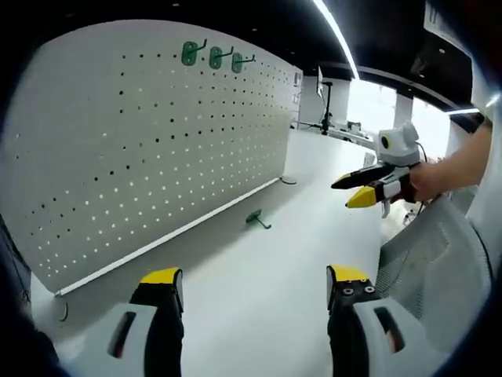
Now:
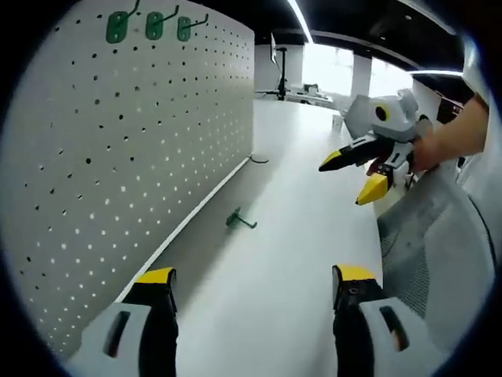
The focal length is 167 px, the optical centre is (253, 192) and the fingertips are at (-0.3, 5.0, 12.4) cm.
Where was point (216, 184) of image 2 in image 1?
[241, 194]
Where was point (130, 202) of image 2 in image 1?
[162, 185]
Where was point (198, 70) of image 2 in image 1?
[244, 96]
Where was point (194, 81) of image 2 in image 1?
[240, 105]
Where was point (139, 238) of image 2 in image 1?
[162, 215]
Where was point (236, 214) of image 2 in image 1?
[256, 216]
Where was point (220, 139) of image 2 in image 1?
[249, 157]
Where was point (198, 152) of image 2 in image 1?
[228, 164]
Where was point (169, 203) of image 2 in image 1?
[194, 196]
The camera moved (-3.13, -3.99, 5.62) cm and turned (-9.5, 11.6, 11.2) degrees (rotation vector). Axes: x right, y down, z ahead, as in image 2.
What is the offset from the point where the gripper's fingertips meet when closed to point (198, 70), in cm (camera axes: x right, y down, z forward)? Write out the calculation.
Match in image 1: (244, 96)
Lens distortion: too large to triangulate
Depth ≈ 19.2 cm
Right of the camera ≈ -8.4 cm
Down from the camera ≈ -18.4 cm
From the fingertips = (right, down, depth) − fingertips = (-8.4, -18.4, 19.2) − (-0.3, 5.0, 12.4) = (-8.1, -23.4, 6.8) cm
Between the fingers? no
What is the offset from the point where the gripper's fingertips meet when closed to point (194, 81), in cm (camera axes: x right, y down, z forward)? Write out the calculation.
Match in image 1: (240, 105)
Lens distortion: too large to triangulate
Depth ≈ 19.6 cm
Right of the camera ≈ -8.8 cm
Down from the camera ≈ -16.5 cm
From the fingertips = (right, down, depth) − fingertips = (-8.8, -16.5, 19.6) − (-0.3, 5.0, 12.4) = (-8.5, -21.5, 7.2) cm
Between the fingers? no
